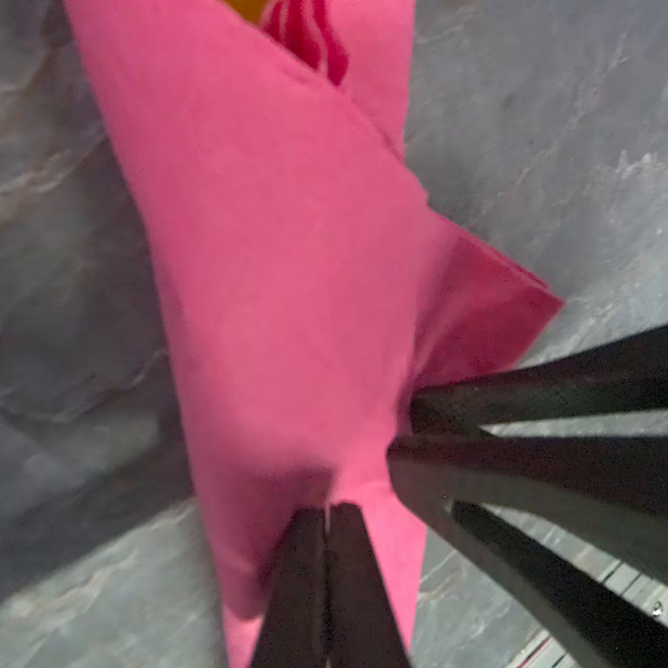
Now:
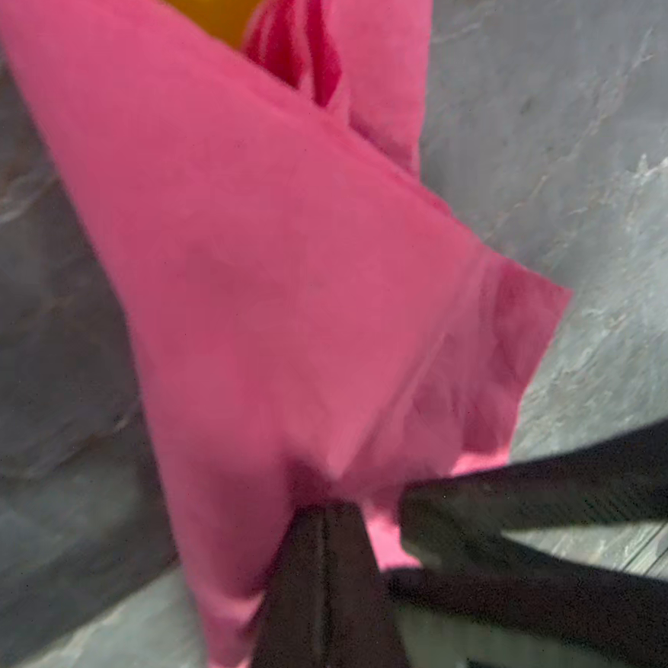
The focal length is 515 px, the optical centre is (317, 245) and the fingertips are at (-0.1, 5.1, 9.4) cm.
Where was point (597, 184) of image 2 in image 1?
[578, 177]
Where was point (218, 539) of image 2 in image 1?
[233, 490]
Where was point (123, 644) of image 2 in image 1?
[136, 588]
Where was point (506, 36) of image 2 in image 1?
[486, 37]
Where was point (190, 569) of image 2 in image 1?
[205, 518]
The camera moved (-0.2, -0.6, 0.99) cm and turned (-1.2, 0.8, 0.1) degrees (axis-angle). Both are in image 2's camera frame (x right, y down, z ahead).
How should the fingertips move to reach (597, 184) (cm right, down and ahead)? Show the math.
Match in image 1: (578, 177)
Lens distortion: small
Corrected for the turn = (578, 177) rotated by (1.2, -0.8, -0.1) degrees = (570, 166)
Disparity in x = 570 - 597 = -27 px
Pixels from centre = 570 - 317 = 253 px
Depth = (focal length · move right - pixels from centre · move ahead) / disparity = (515 · (-0.2) - 253 · 0.99) / (-27) = (-103 - 250.47) / (-27) = -353.47 / (-27) = 13.1 cm
Right of the camera = (x - centre x) · depth / focal length = (597 - 317) · 13.1 / 515 = 7.1 cm
Down from the camera = (y - centre y) · depth / focal length = (184 - 245) · 13.1 / 515 = -1.6 cm
Offset = (right, down, depth) - fingertips = (7.1, -1.6, 13.1) - (-0.1, 5.1, 9.4) = (7.2, -6.7, 3.7) cm
Between the fingers? no
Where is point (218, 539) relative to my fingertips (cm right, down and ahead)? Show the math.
Match in image 1: (233, 490)
Lens distortion: small
Corrected for the turn = (233, 490) rotated by (1.2, -0.8, -0.1) degrees = (227, 478)
Disparity in y = 478 - 539 = -61 px
Pixels from centre = 478 - 245 = 233 px
Depth = (focal length · move down - pixels from centre · move ahead) / disparity = (515 · (-0.6) - 233 · 0.99) / (-61) = (-309 - 230.67) / (-61) = -539.67 / (-61) = 8.8 cm
Right of the camera ≈ -1.7 cm
Down from the camera ≈ 4.7 cm
Offset = (right, down, depth) - fingertips = (-1.7, 4.7, 8.8) - (-0.1, 5.1, 9.4) = (-1.6, -0.4, -0.6) cm
Between the fingers? yes
